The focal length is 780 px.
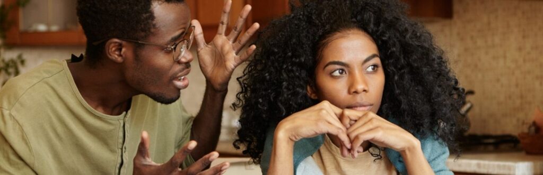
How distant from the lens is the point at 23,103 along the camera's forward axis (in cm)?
170

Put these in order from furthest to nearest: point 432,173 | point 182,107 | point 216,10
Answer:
1. point 216,10
2. point 182,107
3. point 432,173

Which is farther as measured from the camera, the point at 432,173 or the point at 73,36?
the point at 73,36

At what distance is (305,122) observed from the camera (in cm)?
155

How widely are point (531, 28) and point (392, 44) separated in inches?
56.7

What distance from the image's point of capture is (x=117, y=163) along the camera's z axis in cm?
182

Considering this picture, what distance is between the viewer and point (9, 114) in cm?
167

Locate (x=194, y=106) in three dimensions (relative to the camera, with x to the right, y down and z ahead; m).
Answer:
(-0.41, 0.10, 4.13)

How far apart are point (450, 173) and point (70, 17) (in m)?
2.70

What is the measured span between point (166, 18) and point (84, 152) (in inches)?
14.2

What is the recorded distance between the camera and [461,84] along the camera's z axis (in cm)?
320

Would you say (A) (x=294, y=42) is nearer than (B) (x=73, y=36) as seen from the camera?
Yes

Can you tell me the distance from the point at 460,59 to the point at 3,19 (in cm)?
232

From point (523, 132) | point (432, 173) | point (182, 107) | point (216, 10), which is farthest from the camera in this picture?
point (216, 10)

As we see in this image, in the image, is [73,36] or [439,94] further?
[73,36]

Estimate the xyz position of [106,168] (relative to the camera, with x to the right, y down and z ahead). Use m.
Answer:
(-0.39, 0.19, 1.81)

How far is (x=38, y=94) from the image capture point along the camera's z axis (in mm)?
1723

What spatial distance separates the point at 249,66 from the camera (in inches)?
72.5

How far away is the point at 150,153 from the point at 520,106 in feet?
5.46

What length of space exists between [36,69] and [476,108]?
1953 millimetres

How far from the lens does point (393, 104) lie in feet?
5.69

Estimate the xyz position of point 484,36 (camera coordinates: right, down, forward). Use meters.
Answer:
(0.85, -0.20, 3.08)

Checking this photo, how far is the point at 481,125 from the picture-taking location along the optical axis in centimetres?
316
